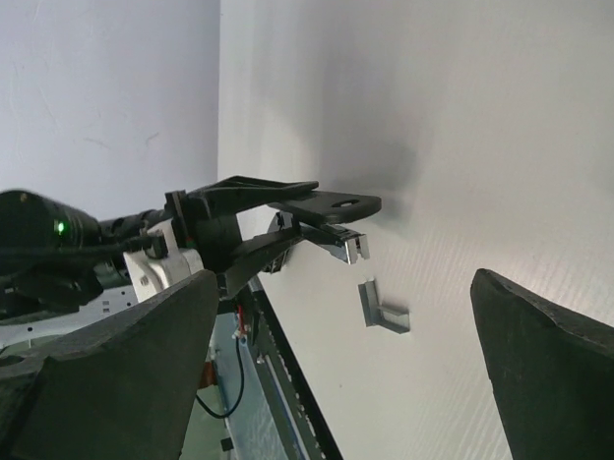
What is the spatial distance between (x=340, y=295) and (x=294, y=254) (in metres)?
0.117

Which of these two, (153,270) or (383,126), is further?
(383,126)

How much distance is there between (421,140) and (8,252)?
0.845 feet

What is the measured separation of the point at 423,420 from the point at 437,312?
0.080m

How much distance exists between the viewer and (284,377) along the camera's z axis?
557mm

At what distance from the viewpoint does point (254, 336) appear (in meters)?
0.672

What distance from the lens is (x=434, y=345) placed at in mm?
255

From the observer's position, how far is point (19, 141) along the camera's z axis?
31.01 inches

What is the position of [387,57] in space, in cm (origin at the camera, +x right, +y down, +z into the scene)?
(5.3, -11.4, 27.6)

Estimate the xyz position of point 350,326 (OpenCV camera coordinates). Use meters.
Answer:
(0.039, 0.084, 0.365)

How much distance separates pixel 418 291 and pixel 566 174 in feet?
0.412

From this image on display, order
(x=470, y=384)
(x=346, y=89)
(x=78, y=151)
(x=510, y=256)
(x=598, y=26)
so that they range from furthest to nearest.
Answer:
1. (x=78, y=151)
2. (x=346, y=89)
3. (x=470, y=384)
4. (x=510, y=256)
5. (x=598, y=26)

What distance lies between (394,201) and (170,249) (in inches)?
5.72

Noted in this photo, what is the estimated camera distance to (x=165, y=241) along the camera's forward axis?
0.274 m

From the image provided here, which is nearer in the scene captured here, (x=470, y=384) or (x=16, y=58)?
(x=470, y=384)

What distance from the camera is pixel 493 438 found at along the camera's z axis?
0.703 feet

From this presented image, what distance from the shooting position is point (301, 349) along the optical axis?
49.0 centimetres

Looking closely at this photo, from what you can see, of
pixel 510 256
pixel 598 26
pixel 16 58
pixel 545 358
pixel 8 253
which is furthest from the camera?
pixel 16 58

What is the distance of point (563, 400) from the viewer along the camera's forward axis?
0.082 meters

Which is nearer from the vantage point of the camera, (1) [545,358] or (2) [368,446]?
(1) [545,358]

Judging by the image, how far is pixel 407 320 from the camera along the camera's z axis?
280 millimetres

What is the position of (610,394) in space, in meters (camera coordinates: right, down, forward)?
(0.051, 0.028, 0.066)

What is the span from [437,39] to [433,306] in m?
0.155
